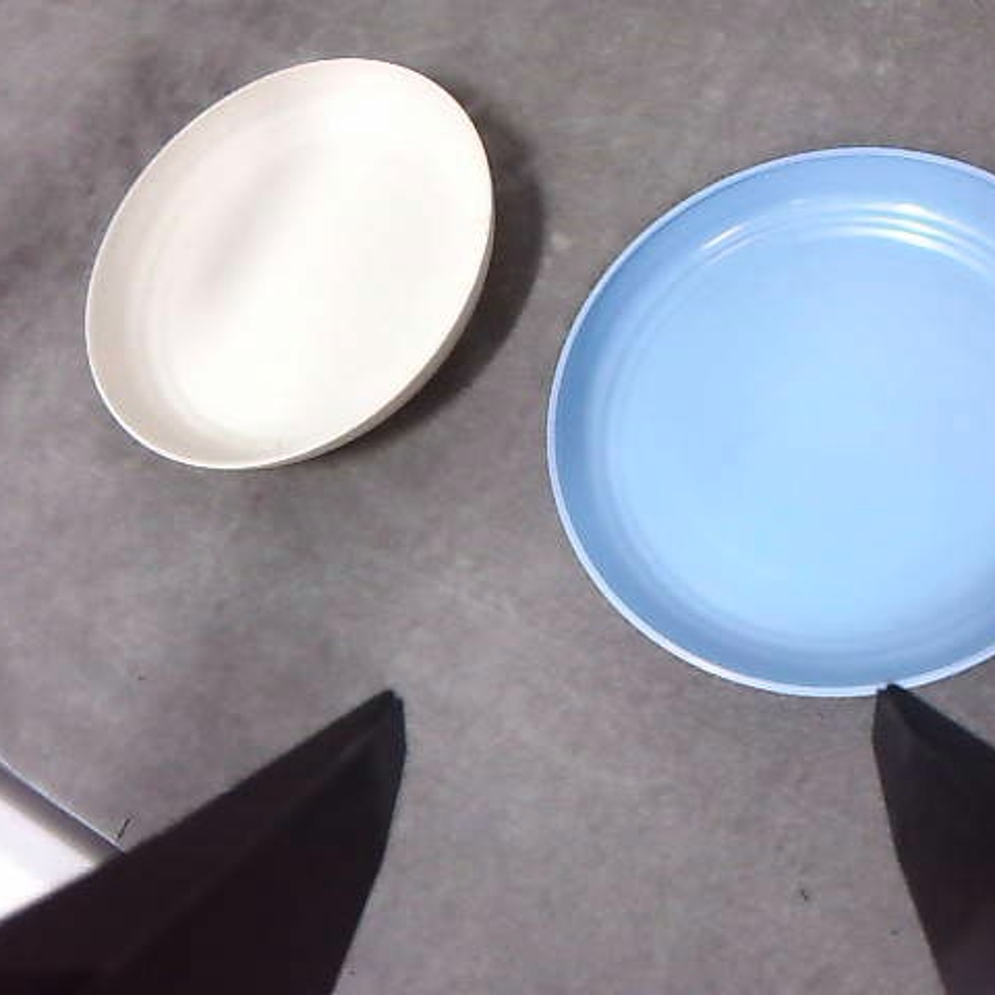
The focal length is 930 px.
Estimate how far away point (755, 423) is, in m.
0.346
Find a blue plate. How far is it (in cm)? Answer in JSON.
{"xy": [848, 413], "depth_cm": 33.8}
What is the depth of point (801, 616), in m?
0.318
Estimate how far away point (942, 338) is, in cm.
33.6
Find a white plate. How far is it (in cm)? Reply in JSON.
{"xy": [293, 258], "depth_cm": 43.4}
